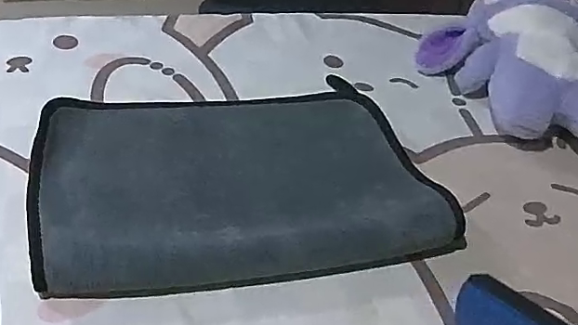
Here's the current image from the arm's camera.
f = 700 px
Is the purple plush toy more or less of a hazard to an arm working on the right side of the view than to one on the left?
more
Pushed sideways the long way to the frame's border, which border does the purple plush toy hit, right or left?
left
